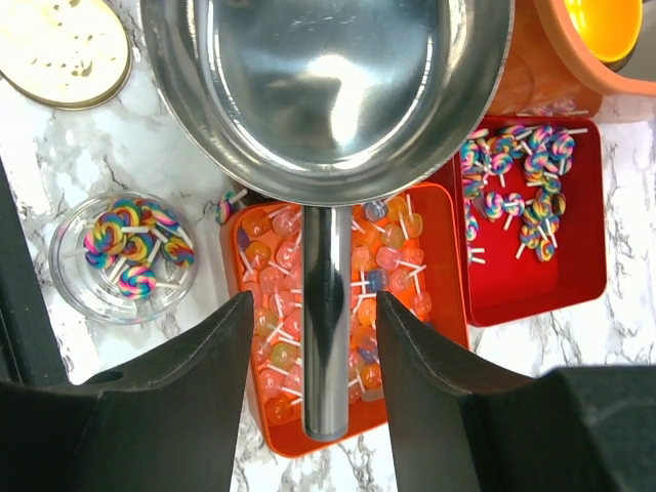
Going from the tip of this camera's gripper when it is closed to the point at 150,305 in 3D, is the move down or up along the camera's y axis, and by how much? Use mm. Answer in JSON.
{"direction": "down", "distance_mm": 24}

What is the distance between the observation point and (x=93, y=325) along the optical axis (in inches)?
11.30

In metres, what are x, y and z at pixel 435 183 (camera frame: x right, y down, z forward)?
(0.086, -0.053, 0.331)

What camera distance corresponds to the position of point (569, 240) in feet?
1.46

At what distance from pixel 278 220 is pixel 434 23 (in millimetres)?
211

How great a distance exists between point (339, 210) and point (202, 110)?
2.30 inches

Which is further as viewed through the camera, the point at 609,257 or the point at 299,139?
the point at 609,257

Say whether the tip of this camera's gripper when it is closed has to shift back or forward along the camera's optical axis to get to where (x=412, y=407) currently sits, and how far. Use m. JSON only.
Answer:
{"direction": "back", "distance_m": 0.064}

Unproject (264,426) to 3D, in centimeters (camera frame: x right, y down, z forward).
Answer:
(-4.6, 12.5, 27.9)

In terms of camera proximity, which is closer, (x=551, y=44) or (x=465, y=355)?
(x=465, y=355)

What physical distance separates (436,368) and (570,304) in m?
0.39

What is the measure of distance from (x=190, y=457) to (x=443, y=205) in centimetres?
29.9

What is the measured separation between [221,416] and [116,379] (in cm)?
3.9

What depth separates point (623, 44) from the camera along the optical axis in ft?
1.14

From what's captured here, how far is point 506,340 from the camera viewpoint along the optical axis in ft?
1.44

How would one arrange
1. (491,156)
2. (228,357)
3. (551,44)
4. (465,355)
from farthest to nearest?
(491,156) > (551,44) > (228,357) > (465,355)

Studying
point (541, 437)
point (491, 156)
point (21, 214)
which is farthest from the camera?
point (491, 156)

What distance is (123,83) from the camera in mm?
287

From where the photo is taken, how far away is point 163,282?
0.30 meters

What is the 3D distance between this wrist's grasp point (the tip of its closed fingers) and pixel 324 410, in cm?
4.3

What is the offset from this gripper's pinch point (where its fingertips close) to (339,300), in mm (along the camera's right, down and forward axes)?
(9, 0, 1)

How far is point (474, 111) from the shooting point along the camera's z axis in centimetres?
13.9

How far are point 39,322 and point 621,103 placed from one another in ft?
1.44

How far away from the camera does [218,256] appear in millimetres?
320

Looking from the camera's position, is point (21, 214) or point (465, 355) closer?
point (465, 355)

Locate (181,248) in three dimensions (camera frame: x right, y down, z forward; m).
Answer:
(-0.105, 0.000, 0.284)

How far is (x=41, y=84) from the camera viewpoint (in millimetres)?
263
